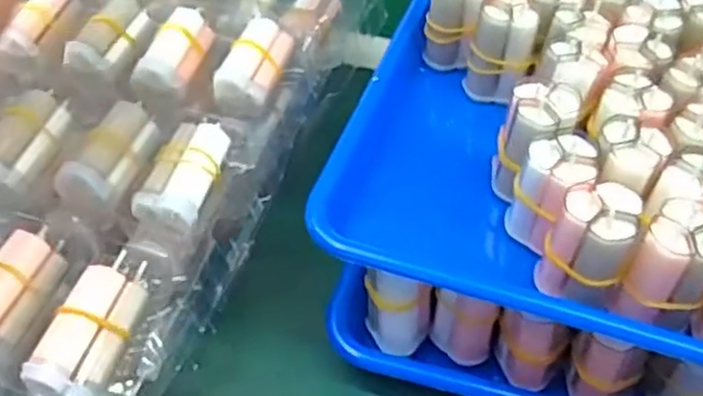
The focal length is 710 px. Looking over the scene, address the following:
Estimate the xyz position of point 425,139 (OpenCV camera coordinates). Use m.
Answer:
(0.047, -0.038, 0.454)

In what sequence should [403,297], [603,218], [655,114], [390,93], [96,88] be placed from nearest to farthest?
1. [603,218]
2. [655,114]
3. [403,297]
4. [390,93]
5. [96,88]

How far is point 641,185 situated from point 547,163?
0.047m

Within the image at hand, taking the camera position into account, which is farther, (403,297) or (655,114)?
(403,297)

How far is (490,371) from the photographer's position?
407mm

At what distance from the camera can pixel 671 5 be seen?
404 millimetres

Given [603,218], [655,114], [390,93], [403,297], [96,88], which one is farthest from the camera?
[96,88]

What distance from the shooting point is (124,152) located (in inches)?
15.73

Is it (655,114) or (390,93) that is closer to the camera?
(655,114)

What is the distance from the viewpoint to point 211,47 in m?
0.466

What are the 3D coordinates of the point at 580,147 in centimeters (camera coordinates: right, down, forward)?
(11.0, -2.4, 33.9)

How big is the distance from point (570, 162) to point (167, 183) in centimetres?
20.5

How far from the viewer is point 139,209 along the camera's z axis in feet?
1.226

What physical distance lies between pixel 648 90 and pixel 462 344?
0.563ft

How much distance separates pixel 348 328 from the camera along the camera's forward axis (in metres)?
0.413

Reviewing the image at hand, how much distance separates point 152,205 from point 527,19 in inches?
9.28

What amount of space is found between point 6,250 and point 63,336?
63 millimetres

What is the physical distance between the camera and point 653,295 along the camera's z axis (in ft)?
1.059

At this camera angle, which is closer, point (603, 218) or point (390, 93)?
point (603, 218)

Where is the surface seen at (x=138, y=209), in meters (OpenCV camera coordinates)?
(-0.113, 0.006, 0.374)

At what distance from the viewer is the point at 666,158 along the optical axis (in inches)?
13.35

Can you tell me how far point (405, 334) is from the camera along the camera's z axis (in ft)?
1.336

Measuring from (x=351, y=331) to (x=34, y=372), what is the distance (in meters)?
0.174
